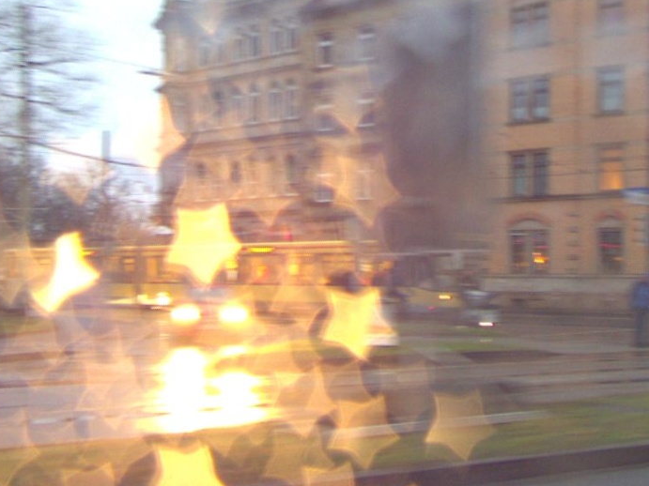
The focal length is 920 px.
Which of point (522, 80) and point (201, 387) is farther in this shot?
point (522, 80)

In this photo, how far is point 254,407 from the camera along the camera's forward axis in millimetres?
8031

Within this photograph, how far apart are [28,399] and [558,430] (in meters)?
6.23

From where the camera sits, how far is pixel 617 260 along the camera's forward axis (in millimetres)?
41897

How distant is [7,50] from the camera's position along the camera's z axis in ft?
67.1

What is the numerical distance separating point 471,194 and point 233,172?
48955 millimetres

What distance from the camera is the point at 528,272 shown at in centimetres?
4412

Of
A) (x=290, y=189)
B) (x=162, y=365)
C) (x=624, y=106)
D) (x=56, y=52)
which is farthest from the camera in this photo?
(x=290, y=189)

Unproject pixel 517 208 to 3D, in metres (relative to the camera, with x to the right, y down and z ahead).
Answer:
(9.08, -1.56, 44.56)

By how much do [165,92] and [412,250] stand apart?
5150 centimetres

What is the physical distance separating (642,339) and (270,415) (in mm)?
16995

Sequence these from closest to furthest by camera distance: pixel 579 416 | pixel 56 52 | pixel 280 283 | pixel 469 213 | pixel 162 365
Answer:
pixel 469 213
pixel 579 416
pixel 56 52
pixel 162 365
pixel 280 283

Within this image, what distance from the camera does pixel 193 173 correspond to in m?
57.6

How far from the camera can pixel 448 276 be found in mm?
29675

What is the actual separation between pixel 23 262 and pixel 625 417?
2810 cm

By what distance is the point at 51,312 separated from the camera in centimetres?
2807

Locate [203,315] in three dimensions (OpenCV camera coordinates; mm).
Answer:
(-3245, 1864, 24452)

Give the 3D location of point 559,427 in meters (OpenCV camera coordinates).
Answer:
(1.83, 1.40, 7.36)

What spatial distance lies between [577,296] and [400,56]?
119ft

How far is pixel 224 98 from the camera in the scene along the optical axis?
2203 inches

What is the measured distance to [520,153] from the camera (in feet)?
146

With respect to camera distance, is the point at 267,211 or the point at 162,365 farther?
the point at 267,211

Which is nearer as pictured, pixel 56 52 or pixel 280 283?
pixel 56 52
